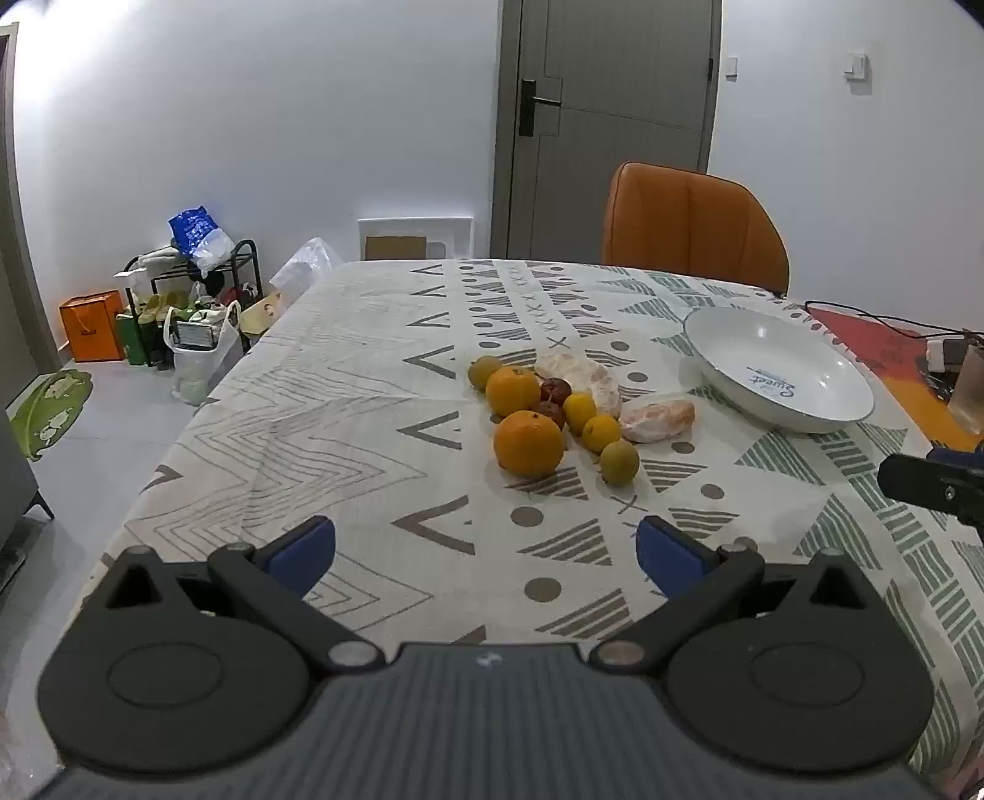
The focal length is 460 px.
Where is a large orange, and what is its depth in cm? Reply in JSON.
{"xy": [527, 442], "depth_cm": 26.6}
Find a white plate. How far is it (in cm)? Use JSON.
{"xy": [773, 368], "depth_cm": 40.7}
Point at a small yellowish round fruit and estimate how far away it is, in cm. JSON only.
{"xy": [620, 460], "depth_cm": 27.2}
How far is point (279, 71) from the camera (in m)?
1.277
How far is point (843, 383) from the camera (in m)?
0.357
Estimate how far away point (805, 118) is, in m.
0.925
